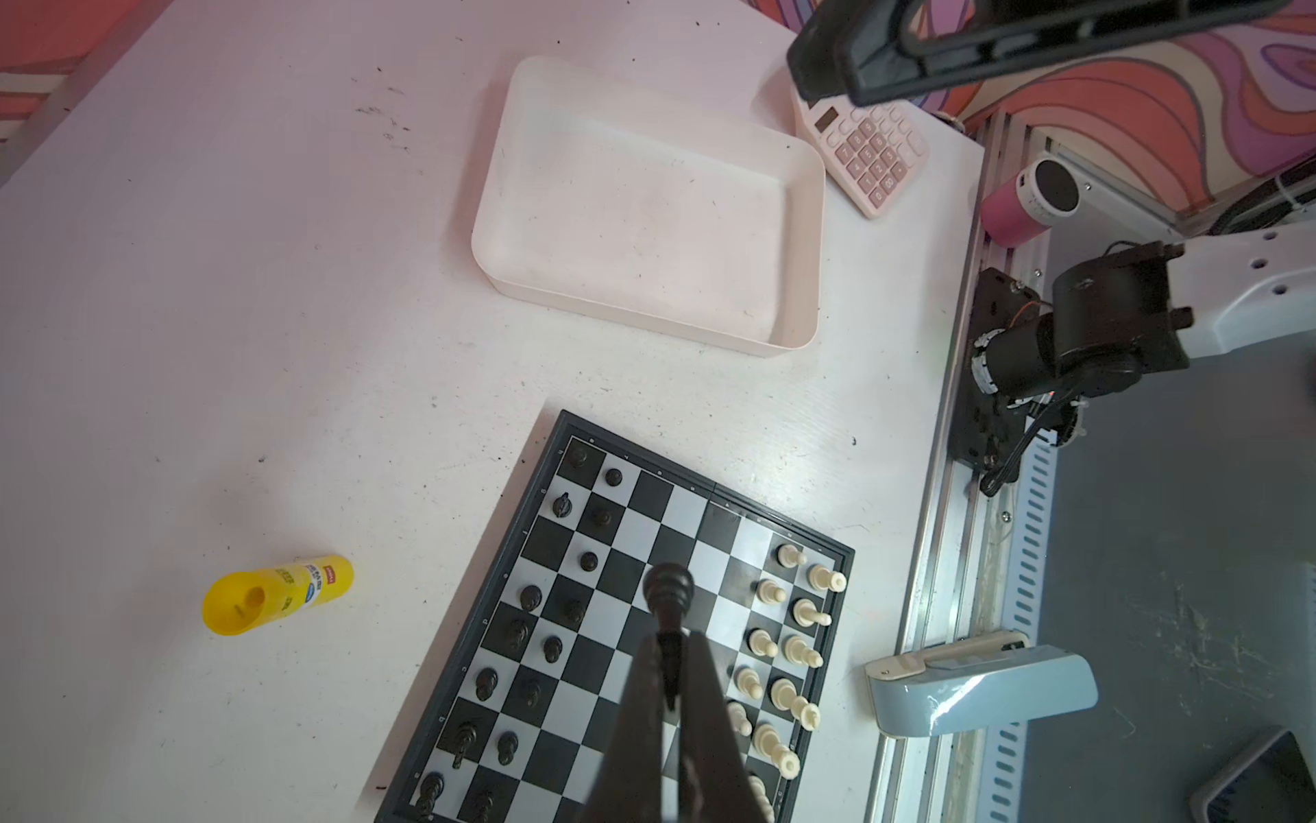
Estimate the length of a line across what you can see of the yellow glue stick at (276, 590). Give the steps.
True size ~ 2.4 cm
Opposite edges: (268, 567), (286, 615)
Size in the image = sqrt((286 - 268)**2 + (615 - 567)**2) = 51 px
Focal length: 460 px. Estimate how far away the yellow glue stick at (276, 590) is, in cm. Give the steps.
Depth = focal length * true size / size in the image = 460 * 2.4 / 51 = 21.6 cm
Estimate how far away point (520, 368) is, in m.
0.351
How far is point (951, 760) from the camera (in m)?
0.365
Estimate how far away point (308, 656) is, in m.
0.285
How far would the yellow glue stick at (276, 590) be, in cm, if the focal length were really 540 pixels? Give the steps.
Depth = focal length * true size / size in the image = 540 * 2.4 / 51 = 25.4 cm
